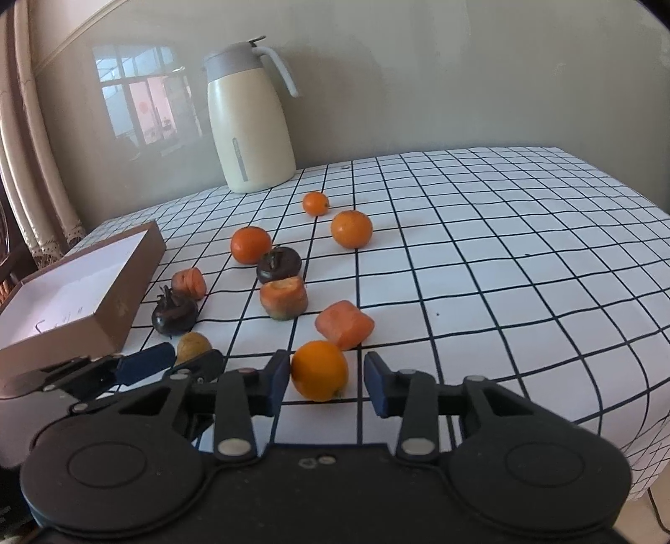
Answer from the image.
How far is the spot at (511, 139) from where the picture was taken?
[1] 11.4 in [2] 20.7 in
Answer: [2]
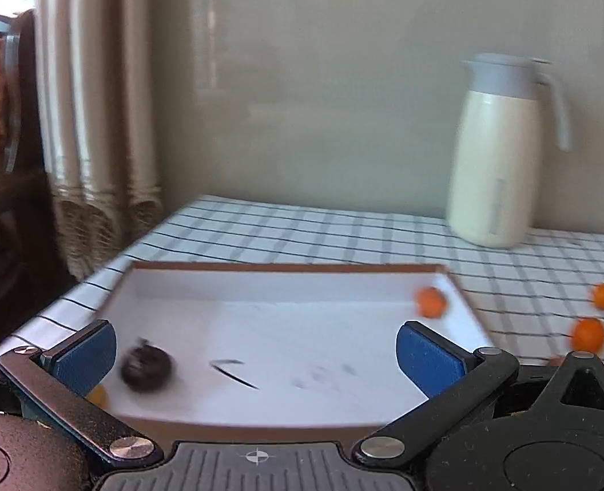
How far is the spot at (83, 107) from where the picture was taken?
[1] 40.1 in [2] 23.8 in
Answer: [2]
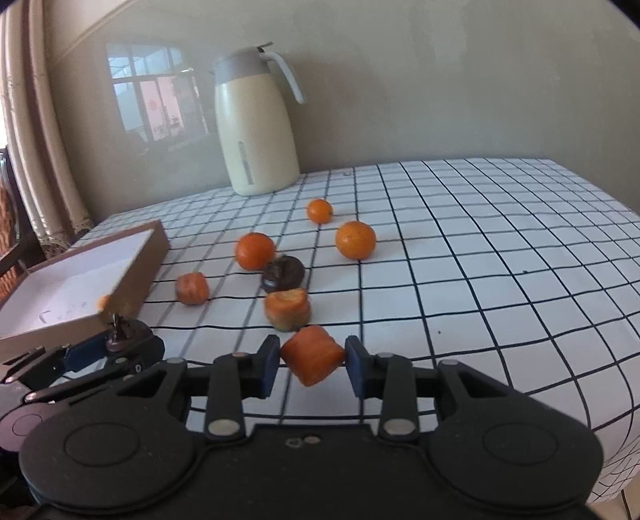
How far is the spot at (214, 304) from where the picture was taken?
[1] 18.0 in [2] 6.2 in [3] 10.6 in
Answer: [3]
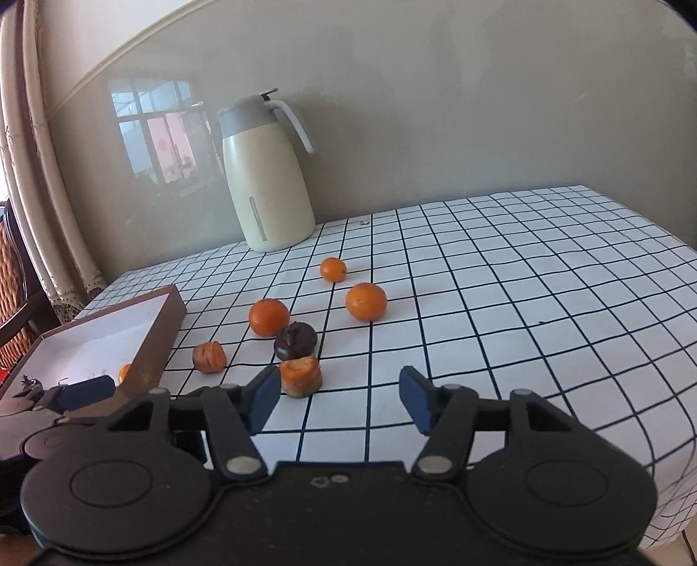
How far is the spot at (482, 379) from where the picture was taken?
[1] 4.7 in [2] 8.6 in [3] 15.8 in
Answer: [2]
